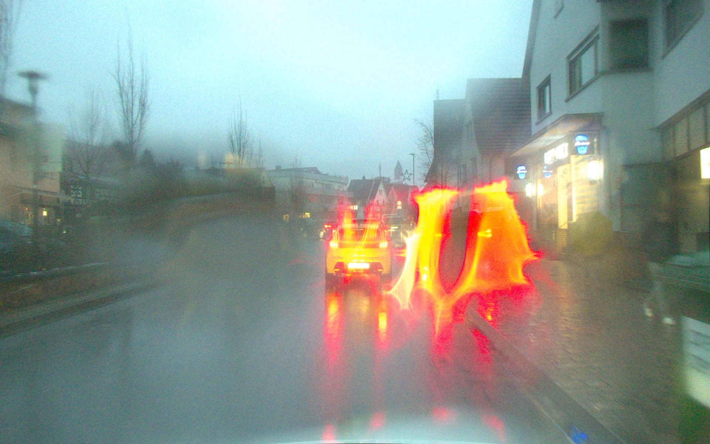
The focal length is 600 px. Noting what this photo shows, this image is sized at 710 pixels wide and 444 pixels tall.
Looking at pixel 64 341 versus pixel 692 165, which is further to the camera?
pixel 692 165

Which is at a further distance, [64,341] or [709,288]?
[64,341]

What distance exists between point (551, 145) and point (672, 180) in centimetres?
716

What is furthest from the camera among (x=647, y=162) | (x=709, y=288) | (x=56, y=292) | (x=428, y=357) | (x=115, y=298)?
(x=647, y=162)

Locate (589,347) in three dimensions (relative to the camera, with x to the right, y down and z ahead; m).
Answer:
(2.70, 1.45, 7.05)

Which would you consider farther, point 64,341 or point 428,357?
point 64,341

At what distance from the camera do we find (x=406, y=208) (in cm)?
7753

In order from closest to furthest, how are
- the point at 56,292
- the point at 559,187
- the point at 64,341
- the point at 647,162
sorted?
the point at 64,341 < the point at 56,292 < the point at 647,162 < the point at 559,187

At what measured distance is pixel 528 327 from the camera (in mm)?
8420

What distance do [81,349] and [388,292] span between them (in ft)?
27.8

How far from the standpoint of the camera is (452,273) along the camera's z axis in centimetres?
1685

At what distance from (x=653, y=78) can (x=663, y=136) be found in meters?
1.38

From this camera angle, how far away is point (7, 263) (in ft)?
35.8

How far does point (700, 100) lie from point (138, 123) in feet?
44.3

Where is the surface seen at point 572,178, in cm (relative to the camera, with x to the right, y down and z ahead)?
(673, -120, 1899)

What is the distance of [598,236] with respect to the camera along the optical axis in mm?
12101

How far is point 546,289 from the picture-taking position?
12528 millimetres

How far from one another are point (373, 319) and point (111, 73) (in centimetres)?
973

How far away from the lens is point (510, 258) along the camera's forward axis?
1830cm

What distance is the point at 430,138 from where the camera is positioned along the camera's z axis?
74.1ft

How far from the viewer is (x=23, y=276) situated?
965cm

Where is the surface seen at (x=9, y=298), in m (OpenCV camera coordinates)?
(-5.33, 1.16, 9.05)

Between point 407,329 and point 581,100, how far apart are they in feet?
36.3
